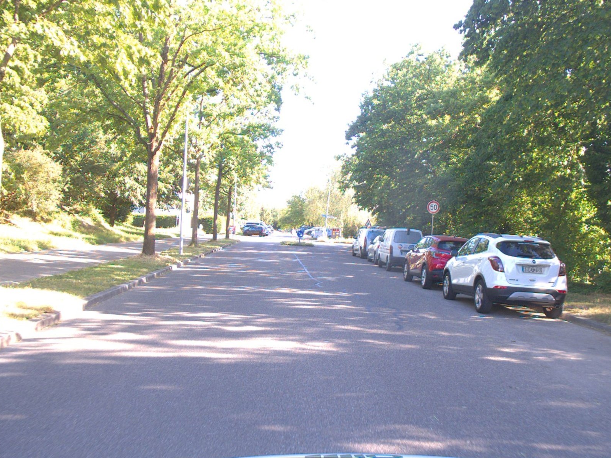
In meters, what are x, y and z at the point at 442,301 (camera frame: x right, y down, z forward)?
(3.27, 1.64, 14.64)

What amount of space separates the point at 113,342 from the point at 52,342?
29.8 inches

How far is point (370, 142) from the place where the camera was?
109ft

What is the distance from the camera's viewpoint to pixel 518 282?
12442 mm

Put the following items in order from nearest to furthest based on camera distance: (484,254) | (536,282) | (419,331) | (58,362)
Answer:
(58,362)
(419,331)
(536,282)
(484,254)

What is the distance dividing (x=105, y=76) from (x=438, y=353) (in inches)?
319

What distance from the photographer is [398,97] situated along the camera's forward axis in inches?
1315

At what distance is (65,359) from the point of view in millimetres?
7159

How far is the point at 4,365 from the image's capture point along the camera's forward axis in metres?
6.82

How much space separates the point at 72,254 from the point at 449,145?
56.1 feet

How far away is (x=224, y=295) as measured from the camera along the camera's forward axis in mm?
13727

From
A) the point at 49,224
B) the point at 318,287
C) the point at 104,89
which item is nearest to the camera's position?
the point at 318,287

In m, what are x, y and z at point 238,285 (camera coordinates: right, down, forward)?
(-1.77, 1.42, 16.34)

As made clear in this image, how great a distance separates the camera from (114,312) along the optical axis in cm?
1095

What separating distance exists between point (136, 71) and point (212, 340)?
5.41m

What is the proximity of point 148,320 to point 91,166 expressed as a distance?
28.2m

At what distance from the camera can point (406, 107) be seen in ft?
106

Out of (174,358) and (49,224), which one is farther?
(49,224)

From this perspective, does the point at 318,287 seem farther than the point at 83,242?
No

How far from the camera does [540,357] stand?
8.06 metres

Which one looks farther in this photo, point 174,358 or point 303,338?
point 303,338

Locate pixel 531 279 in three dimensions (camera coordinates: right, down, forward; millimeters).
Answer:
(4596, 992, 12424)

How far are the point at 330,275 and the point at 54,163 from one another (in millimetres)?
19648
